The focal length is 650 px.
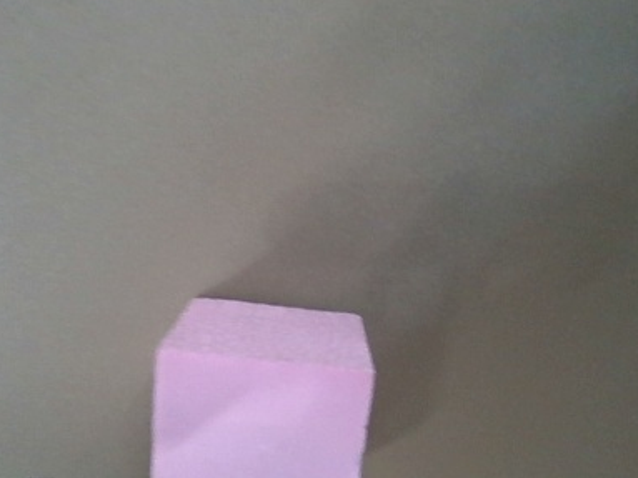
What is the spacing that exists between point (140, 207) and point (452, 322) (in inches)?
4.85

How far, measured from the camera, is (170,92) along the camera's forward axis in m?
0.218

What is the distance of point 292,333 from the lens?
7.83 inches

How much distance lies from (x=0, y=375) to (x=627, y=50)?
0.255 meters

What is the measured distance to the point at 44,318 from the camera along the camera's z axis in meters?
0.221

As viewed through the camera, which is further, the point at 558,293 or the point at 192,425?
the point at 558,293

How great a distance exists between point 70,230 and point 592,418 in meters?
0.217

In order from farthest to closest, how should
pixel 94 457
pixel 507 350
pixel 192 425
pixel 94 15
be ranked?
pixel 507 350 → pixel 94 457 → pixel 94 15 → pixel 192 425

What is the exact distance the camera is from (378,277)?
240mm

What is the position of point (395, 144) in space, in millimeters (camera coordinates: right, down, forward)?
(27, -34, 234)

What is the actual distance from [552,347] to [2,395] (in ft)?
0.684

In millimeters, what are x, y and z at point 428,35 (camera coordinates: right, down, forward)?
(38, -71, 231)

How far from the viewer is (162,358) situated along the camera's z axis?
0.171 metres

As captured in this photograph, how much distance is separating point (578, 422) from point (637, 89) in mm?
132

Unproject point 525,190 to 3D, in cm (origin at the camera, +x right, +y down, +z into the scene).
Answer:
(7.7, -1.8, 24.6)

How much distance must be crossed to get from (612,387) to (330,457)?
0.480 ft

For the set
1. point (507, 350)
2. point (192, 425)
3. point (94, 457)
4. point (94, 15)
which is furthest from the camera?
point (507, 350)

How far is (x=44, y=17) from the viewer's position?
207 mm

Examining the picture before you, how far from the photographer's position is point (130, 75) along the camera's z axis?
21.4 centimetres

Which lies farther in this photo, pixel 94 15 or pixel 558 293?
pixel 558 293

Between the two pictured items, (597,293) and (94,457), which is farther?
(597,293)

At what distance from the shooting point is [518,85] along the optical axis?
9.42 inches

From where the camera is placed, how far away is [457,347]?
0.250 metres
